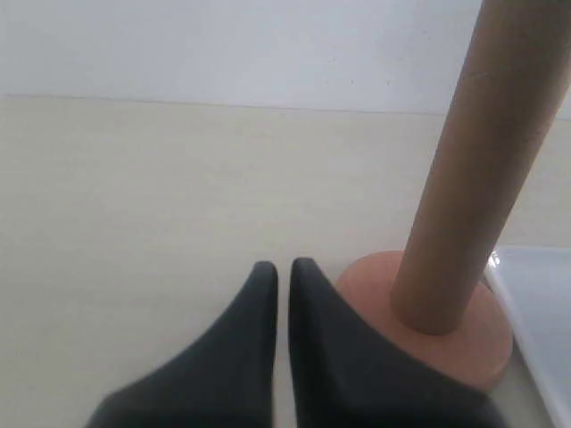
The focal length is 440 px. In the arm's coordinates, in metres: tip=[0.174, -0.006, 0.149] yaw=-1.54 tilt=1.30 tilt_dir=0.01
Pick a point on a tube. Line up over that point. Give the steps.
Tube: pixel (472, 170)
Going straight down, the gripper lands: below the image
Error right in the image ≈ 0.093 m
Error up in the image ≈ 0.106 m
Image right, in the arm's axes = (cos(yaw), sin(yaw)) = (cos(-1.54), sin(-1.54)) = (0.031, -1.000)
Image up, in the arm's axes = (-sin(yaw), cos(yaw)) = (1.000, 0.031)
Move = error right × image right + error up × image up = 0.093 × (0.031, -1.000) + 0.106 × (1.000, 0.031) = (0.109, -0.090) m
Target = tip + move = (0.174, -0.006) + (0.109, -0.090) = (0.283, -0.096) m
Distance to move = √(0.109² + (-0.090)²) = 0.141 m
Already lined up (within 0.02 m)? 0.141 ≥ 0.02, so no
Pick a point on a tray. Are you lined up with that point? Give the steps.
Tray: pixel (539, 313)
Going straight down, the gripper lands: below the image
Error right in the image ≈ 0.207 m
Error up in the image ≈ 0.146 m
Image right, in the arm's axes = (cos(yaw), sin(yaw)) = (cos(-1.54), sin(-1.54)) = (0.031, -1.000)
Image up, in the arm's axes = (-sin(yaw), cos(yaw)) = (1.000, 0.031)
Move = error right × image right + error up × image up = 0.207 × (0.031, -1.000) + 0.146 × (1.000, 0.031) = (0.152, -0.202) m
Target = tip + move = (0.174, -0.006) + (0.152, -0.202) = (0.326, -0.208) m
Distance to move = √(0.152² + (-0.202)²) = 0.253 m
Lined up (within 0.02 m)? 0.253 ≥ 0.02, so no
